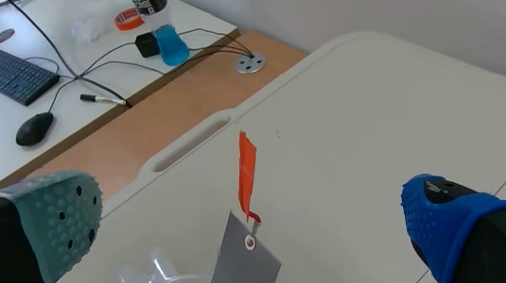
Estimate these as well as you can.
> With the camera turning rightward, would whatever is at the centre of the current view leave the shot later or earlier than the keyboard at column 7, row 73?
A: later
B: earlier
A
> If the camera rolled a full turn around its lens axis, which side of the image would the keyboard at column 7, row 73 be on, right or left?
A: left
B: right
A
> Rotate the picture 90 degrees anticlockwise: which edge, bottom or top, is the blue solution at column 172, row 48 now closer to?
A: bottom
B: top
A
